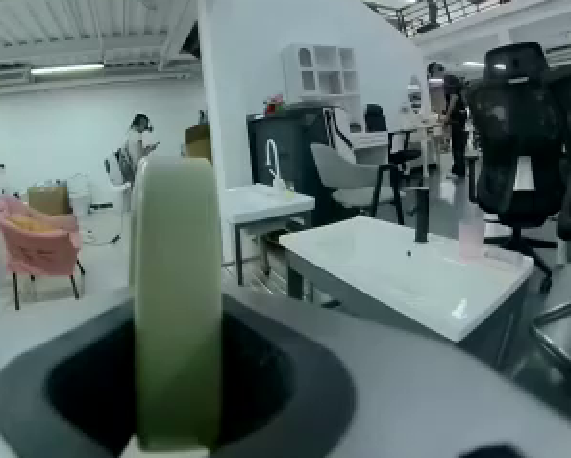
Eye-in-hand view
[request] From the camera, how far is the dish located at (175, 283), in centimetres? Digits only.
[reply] 7.6
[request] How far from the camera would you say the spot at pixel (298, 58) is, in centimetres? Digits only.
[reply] 309.5
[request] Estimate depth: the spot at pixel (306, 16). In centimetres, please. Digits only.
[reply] 325.3
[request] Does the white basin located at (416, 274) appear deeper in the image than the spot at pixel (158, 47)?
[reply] No
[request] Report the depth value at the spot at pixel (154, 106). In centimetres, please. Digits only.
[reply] 458.8
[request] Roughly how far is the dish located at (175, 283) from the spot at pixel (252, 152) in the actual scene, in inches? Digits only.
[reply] 95.2
